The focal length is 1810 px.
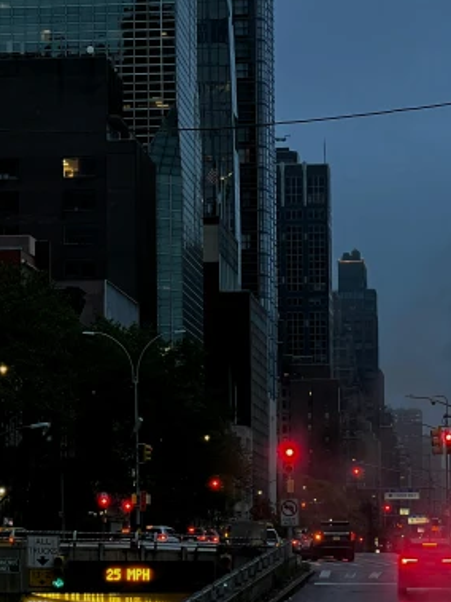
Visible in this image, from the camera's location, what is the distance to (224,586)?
46614 mm

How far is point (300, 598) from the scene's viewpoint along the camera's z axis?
5716 centimetres

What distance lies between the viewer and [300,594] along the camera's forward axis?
5875 centimetres

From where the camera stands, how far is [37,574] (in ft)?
193

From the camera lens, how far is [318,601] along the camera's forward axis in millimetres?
55462

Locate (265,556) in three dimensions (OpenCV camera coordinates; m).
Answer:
(1.34, 8.47, 59.85)

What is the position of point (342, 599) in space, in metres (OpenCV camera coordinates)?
(3.61, 9.23, 55.89)

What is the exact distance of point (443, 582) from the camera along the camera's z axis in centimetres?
5613

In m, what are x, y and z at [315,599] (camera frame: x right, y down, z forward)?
(2.80, 9.30, 56.27)

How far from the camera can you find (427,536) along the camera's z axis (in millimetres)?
57820

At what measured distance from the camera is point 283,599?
181 feet

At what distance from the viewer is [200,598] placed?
1652 inches
